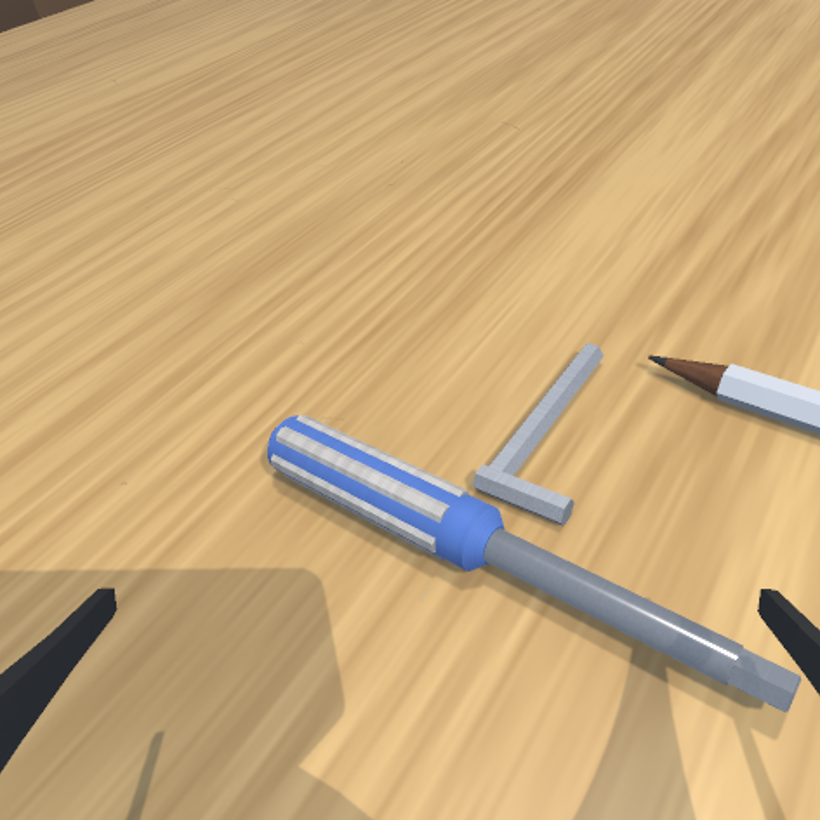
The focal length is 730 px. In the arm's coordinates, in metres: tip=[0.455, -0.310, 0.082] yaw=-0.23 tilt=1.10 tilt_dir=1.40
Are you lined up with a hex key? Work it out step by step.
Hex key: at (529, 438)
Going straight down, the gripper lands at: (454, 695)
Error right in the image ≈ 0.020 m
Error up in the image ≈ 0.062 m
Image right, in the arm's axes = (cos(yaw), sin(yaw)) = (cos(-0.23), sin(-0.23)) = (0.974, -0.228)
Image up, in the arm's axes = (-sin(yaw), cos(yaw)) = (0.228, 0.974)
Move = error right · image right + error up · image up = 0.020 · (0.974, -0.228) + 0.062 · (0.228, 0.974) = (0.034, 0.056) m
Target = tip + move = (0.455, -0.310) + (0.034, 0.056) = (0.489, -0.254) m
Distance to move = √(0.034² + 0.056²) = 0.066 m
Lined up (within 0.02 m)? 0.066 ≥ 0.02, so no
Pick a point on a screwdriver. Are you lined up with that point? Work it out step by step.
Screwdriver: at (483, 541)
Going straight down, the gripper lands at: (454, 695)
Error right in the image ≈ 0.007 m
Error up in the image ≈ 0.026 m
Image right, in the arm's axes = (cos(yaw), sin(yaw)) = (cos(-0.23), sin(-0.23)) = (0.974, -0.228)
Image up, in the arm's axes = (-sin(yaw), cos(yaw)) = (0.228, 0.974)
Move = error right · image right + error up · image up = 0.007 · (0.974, -0.228) + 0.026 · (0.228, 0.974) = (0.013, 0.024) m
Target = tip + move = (0.455, -0.310) + (0.013, 0.024) = (0.468, -0.286) m
Distance to move = √(0.013² + 0.024²) = 0.027 m
Lined up (within 0.02 m)? 0.027 ≥ 0.02, so no
